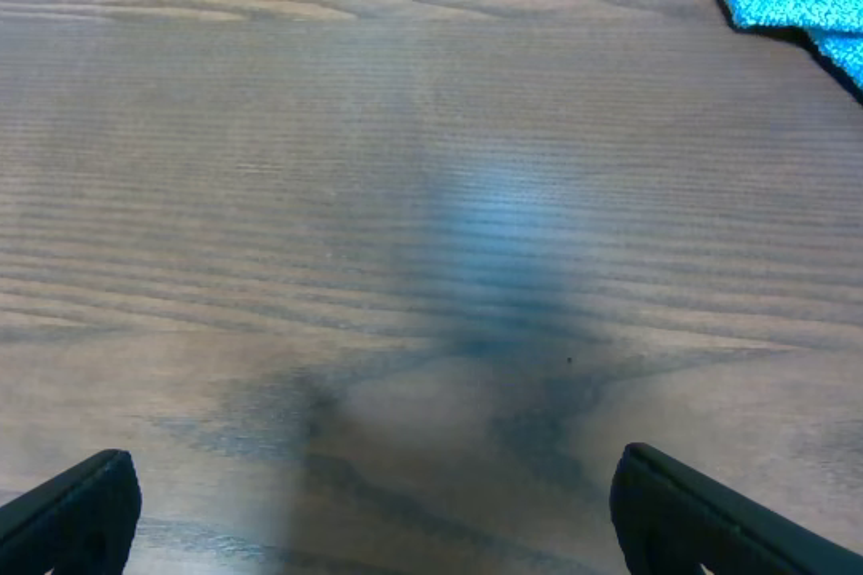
Determine the lateral and vertical displacement of the end effector required to align it with the cloth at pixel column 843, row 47 in the gripper's frame. Say it as you would aloud.
Twenty-two centimetres right; seven centimetres up.

How far forward, along the gripper's axis, is the cloth from the tips of the jaws? Say it as you would aloud.
Nineteen centimetres.

